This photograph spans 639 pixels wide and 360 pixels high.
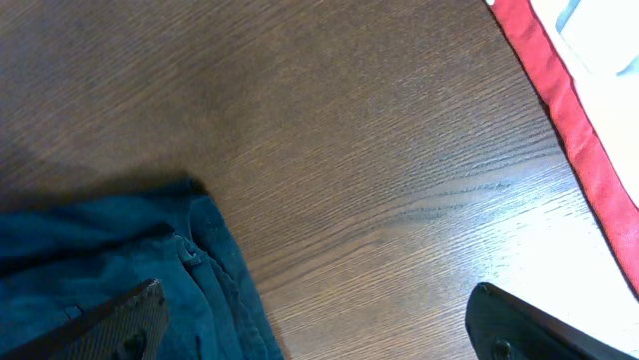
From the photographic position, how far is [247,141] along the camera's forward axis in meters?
0.24

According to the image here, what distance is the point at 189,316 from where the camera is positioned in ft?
0.84

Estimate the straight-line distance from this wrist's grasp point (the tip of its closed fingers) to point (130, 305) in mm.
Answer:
48

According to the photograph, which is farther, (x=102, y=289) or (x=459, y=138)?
(x=102, y=289)

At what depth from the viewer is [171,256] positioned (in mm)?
243

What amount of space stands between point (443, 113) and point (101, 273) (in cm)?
28.4

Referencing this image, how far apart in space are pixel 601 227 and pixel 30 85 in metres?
0.45

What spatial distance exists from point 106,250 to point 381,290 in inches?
8.66

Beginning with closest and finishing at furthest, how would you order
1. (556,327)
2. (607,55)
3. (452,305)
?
(556,327) < (607,55) < (452,305)

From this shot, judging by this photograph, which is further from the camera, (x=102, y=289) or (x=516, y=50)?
(x=102, y=289)

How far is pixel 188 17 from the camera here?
237 millimetres

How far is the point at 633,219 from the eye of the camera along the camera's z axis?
0.21 meters

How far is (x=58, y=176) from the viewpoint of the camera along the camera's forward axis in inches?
10.69

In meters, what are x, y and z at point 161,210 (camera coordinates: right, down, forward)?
(-0.121, 0.025, 0.251)

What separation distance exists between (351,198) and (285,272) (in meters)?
0.08

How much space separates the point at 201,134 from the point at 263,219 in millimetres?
81

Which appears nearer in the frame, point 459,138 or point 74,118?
point 459,138

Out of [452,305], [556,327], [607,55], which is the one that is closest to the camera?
[556,327]

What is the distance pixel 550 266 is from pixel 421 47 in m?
0.18

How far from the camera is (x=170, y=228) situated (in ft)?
0.81

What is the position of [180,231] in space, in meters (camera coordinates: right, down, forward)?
(-0.104, 0.040, 0.246)

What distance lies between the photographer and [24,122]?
0.27 m

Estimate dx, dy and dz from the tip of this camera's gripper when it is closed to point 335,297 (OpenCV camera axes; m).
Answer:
(0.015, 0.059, 0.160)

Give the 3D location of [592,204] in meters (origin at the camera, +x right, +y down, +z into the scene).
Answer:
(0.188, 0.018, 0.218)

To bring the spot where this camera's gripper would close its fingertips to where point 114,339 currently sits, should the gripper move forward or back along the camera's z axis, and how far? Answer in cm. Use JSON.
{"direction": "back", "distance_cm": 2.4}

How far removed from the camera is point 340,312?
0.26 m

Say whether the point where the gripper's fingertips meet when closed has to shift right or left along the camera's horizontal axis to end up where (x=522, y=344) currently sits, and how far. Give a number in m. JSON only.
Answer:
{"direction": "right", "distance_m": 0.046}
